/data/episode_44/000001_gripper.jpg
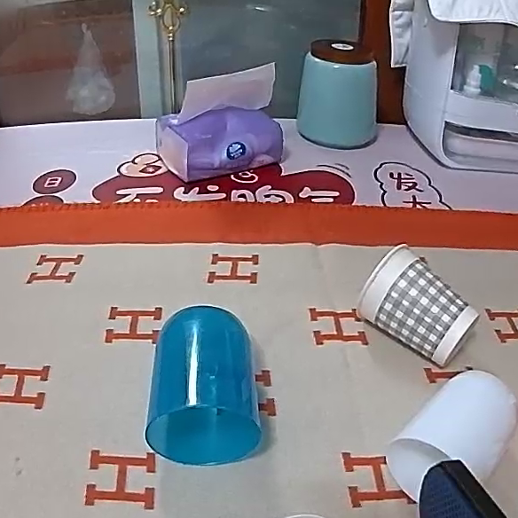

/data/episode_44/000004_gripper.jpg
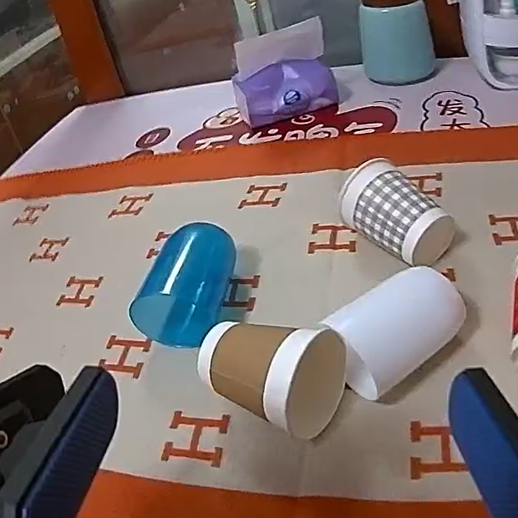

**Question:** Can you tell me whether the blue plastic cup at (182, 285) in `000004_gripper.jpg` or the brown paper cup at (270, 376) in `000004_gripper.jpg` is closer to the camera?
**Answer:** The brown paper cup.

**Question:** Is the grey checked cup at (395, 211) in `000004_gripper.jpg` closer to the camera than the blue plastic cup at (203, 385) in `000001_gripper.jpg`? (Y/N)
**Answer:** N.

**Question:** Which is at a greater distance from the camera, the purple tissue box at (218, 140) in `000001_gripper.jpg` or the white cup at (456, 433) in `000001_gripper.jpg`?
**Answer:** The purple tissue box.

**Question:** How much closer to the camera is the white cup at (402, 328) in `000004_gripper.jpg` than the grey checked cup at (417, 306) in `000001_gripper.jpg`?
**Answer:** 6.9cm.

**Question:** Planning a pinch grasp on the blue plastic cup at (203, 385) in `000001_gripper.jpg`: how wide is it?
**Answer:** 6.9cm.

